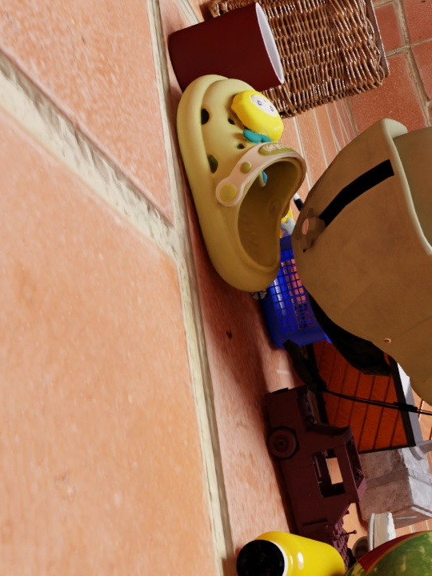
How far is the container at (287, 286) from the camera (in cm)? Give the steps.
Opposite edges: (280, 237), (318, 342)
True size ~ 11.1 cm
Size in the image = sqrt((318 - 280)**2 + (342 - 237)**2) = 112 px
Focal length ~ 730 px
Depth = focal length * true size / size in the image = 730 * 11.1 / 112 = 72.3 cm
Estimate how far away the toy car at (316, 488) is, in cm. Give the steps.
Opposite edges: (298, 386), (349, 565)
True size ~ 15.7 cm
Size in the image = sqrt((349 - 298)**2 + (565 - 386)**2) = 186 px
Depth = focal length * true size / size in the image = 730 * 15.7 / 186 = 61.6 cm
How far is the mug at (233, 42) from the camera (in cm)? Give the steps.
Opposite edges: (174, 72), (274, 39)
True size ~ 9.7 cm
Size in the image = sqrt((274 - 174)**2 + (72 - 39)**2) = 105 px
Depth = focal length * true size / size in the image = 730 * 9.7 / 105 = 67.4 cm
